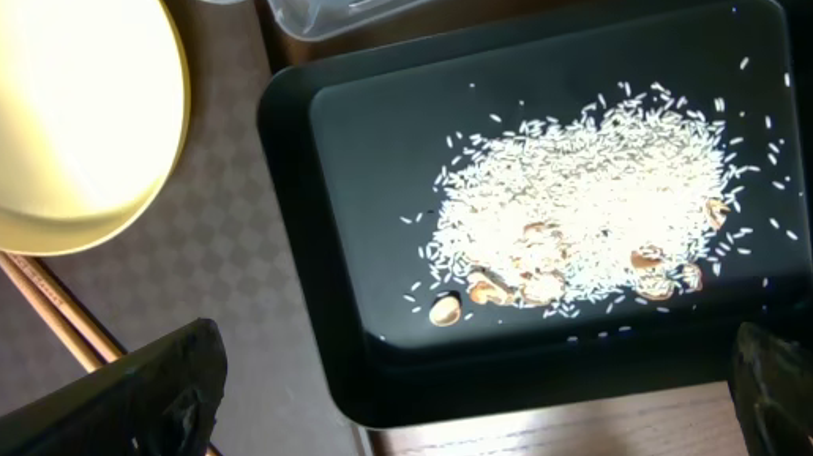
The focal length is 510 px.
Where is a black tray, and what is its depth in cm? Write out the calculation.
Pixel: (357, 150)
Opposite edges: (549, 14), (630, 392)
Size in pixels = √((630 - 549)² + (392 - 14)²) = 387 px
True size ≈ 19.4 cm
Distance = focal length · true size / size in pixels = 510 · 19.4 / 387 = 25.6 cm
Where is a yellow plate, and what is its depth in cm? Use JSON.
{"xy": [76, 56], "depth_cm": 27.6}
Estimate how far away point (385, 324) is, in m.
0.292
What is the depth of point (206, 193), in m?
0.286
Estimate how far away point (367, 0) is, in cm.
25.8
